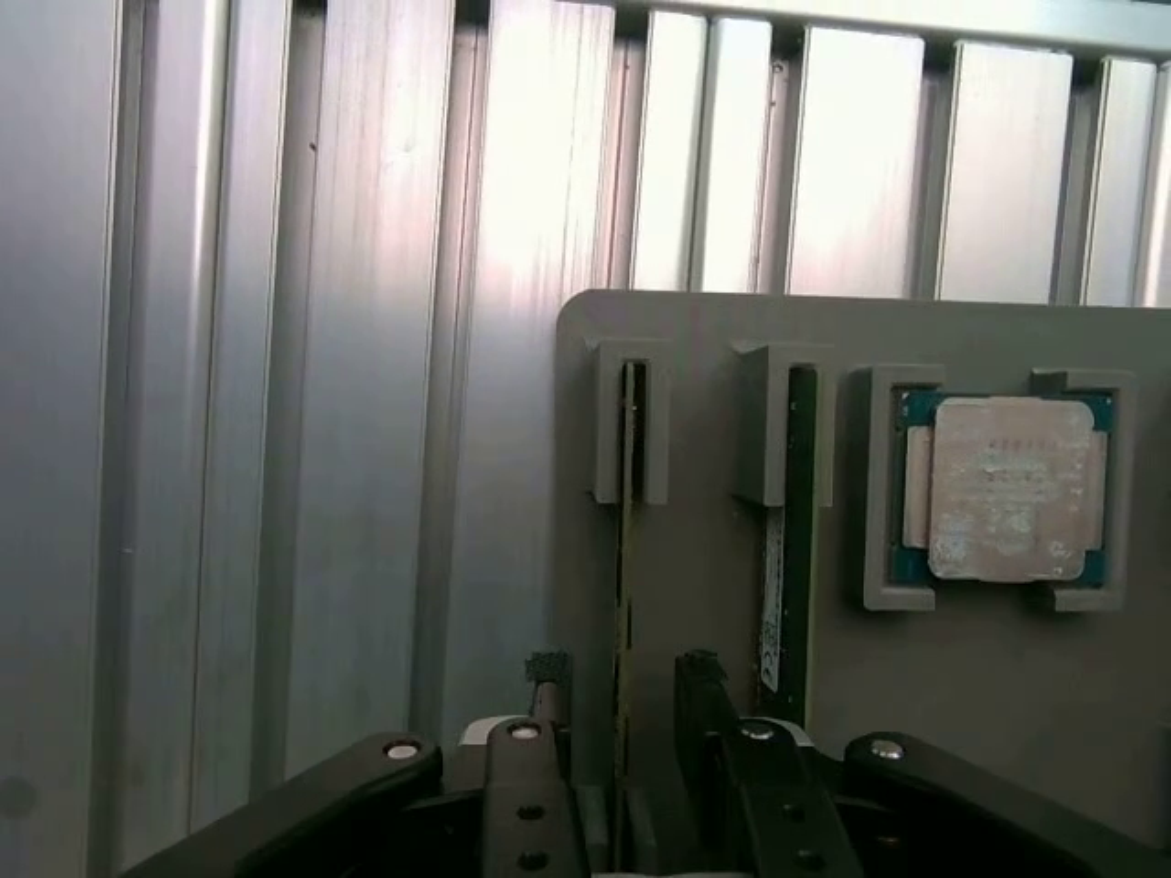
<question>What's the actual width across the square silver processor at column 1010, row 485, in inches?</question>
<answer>2 inches.</answer>
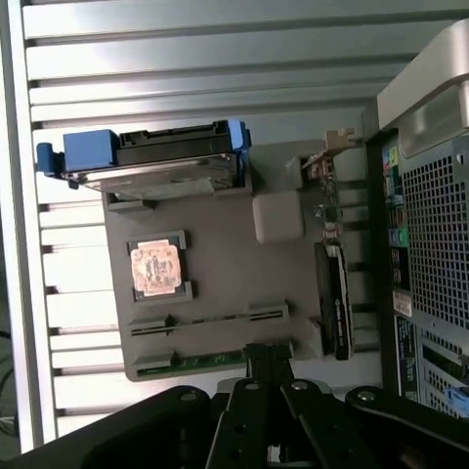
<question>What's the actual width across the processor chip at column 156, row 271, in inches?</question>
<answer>2 inches.</answer>
